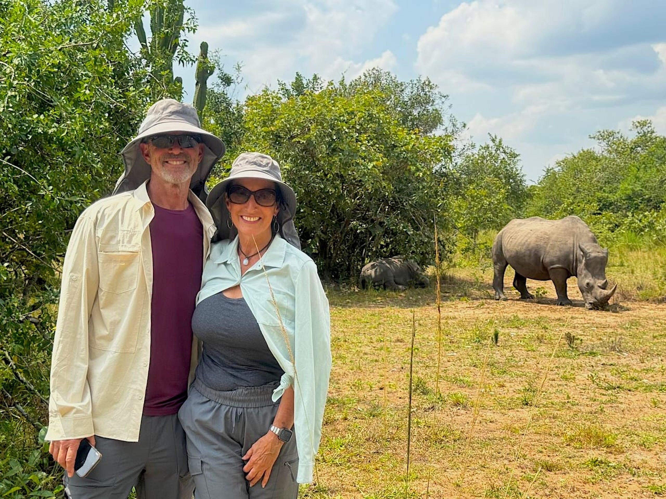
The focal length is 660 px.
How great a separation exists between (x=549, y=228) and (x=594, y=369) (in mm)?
5933

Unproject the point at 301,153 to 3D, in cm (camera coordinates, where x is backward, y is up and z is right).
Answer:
(-1343, 196, -64)

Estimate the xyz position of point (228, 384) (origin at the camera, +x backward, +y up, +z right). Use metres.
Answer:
(-2.34, -0.48, -0.37)

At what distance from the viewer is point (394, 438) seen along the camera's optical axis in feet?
17.0

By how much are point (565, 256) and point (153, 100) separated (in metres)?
9.12

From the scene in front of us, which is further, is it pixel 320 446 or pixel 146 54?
pixel 146 54

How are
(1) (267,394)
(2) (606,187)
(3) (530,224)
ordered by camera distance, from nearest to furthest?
(1) (267,394) → (3) (530,224) → (2) (606,187)

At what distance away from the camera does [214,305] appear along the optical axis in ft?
7.79

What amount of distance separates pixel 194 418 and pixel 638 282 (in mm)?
12949

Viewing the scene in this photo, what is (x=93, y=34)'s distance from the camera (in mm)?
4242

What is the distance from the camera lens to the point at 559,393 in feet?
21.3

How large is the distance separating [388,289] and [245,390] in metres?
11.5

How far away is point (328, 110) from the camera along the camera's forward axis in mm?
13094

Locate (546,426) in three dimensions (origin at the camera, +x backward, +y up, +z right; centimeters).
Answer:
(-555, -150, 180)

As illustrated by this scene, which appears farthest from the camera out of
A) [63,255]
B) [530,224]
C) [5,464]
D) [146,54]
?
[530,224]

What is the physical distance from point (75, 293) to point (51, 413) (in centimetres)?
41

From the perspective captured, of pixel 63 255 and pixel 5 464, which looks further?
pixel 63 255

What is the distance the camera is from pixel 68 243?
128 inches

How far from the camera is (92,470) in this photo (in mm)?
2242

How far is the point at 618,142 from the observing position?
128ft

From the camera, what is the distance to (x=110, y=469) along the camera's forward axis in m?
2.28

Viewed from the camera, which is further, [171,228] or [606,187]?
[606,187]

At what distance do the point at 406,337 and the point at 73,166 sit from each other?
608 centimetres
